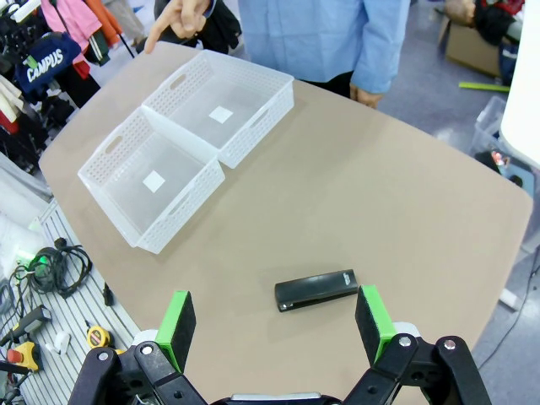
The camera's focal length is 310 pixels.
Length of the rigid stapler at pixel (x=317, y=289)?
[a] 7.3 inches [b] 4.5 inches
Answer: b
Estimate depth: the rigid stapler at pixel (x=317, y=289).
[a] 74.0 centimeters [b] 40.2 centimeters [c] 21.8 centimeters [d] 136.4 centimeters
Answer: b
